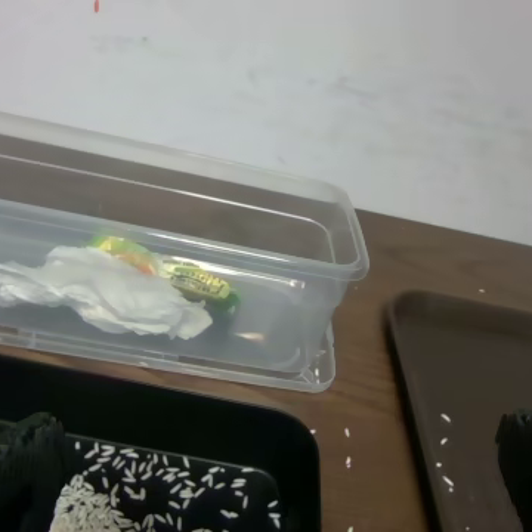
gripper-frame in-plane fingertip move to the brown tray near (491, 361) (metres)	0.180 right and 0.178 down
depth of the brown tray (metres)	0.405
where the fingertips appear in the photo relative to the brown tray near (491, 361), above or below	below
